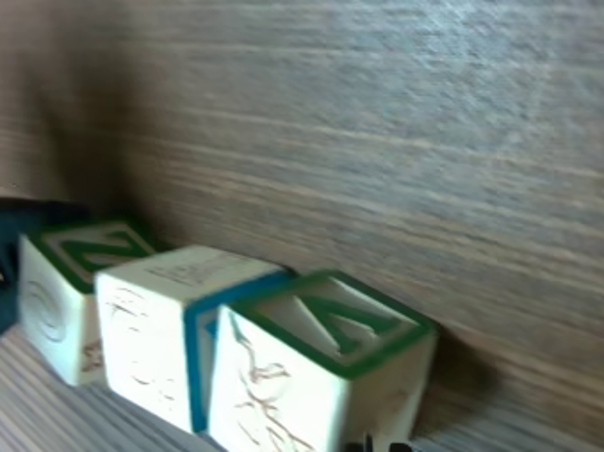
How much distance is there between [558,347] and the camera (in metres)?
0.09

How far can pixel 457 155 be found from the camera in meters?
0.10

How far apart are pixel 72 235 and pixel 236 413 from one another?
0.266ft

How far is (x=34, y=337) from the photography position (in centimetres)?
16.4

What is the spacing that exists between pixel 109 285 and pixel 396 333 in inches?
2.46

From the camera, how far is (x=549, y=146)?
0.290 ft

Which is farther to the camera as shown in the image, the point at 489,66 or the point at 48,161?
the point at 48,161

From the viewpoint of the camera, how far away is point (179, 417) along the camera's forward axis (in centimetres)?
12.1

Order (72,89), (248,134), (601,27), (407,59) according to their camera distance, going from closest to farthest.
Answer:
(601,27) < (407,59) < (248,134) < (72,89)

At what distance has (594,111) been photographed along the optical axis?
83 millimetres

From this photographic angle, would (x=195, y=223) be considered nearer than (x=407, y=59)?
No

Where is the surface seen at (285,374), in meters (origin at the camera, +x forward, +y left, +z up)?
(0.097, 0.002, -0.025)

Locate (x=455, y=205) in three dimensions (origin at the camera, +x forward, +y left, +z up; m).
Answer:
(0.102, -0.028, 0.004)

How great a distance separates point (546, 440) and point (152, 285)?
8.2cm

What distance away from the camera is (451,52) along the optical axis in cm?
9.8

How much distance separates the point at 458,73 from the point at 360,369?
0.05m

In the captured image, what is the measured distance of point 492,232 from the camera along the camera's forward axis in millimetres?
98

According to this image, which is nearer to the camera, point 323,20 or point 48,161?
point 323,20

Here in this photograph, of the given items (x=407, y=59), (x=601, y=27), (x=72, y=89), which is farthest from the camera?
(x=72, y=89)

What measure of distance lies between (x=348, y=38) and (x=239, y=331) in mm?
59

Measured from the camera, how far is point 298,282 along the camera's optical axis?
11.8 centimetres

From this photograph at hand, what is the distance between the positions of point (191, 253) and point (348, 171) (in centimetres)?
4.7

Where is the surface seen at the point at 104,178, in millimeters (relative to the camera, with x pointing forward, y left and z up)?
(180, 57, 14)
